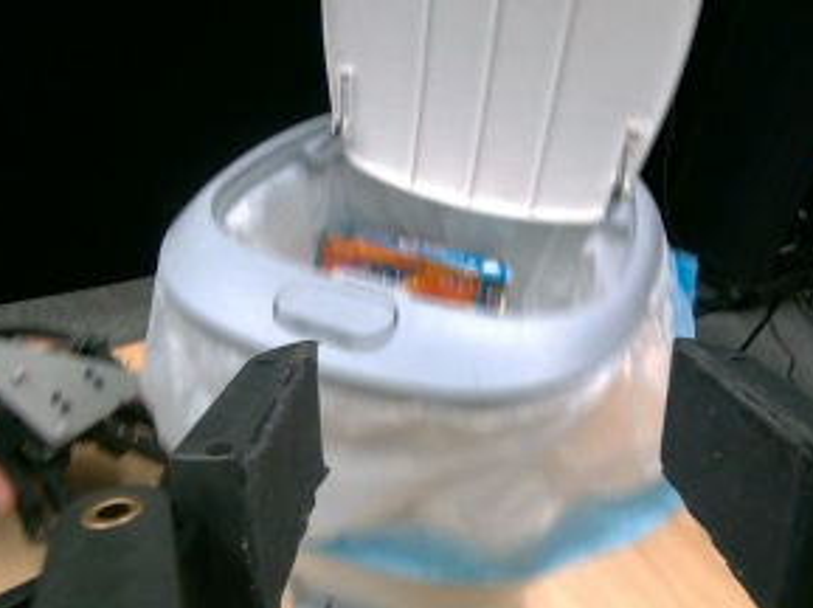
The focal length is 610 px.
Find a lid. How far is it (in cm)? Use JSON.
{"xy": [502, 97], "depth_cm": 28.8}
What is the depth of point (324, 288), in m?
0.202
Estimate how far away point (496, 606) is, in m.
0.324
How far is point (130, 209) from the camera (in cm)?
134.6
